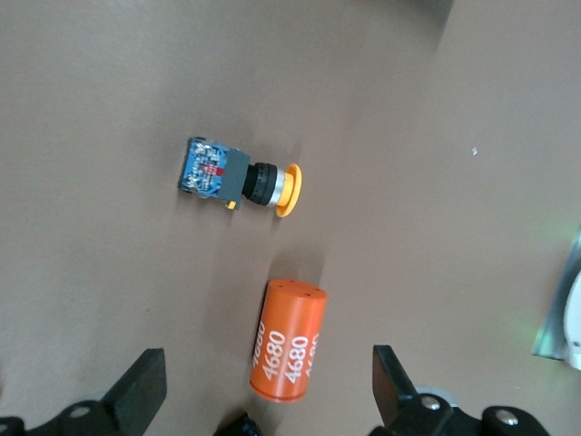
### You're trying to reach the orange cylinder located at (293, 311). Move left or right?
Right

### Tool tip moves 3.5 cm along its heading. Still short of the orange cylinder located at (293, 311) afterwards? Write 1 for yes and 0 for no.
1

